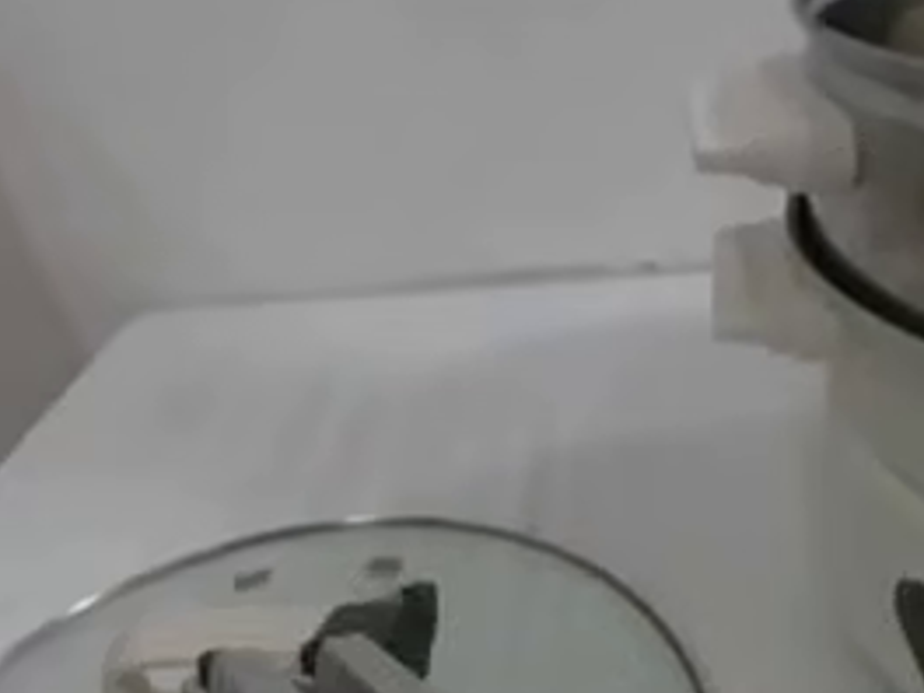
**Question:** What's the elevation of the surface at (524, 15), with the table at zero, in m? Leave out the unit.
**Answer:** 0.161

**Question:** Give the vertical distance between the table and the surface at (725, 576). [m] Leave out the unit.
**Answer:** 0.000

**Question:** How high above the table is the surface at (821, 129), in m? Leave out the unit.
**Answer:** 0.196

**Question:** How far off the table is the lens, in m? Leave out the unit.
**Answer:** 0.297

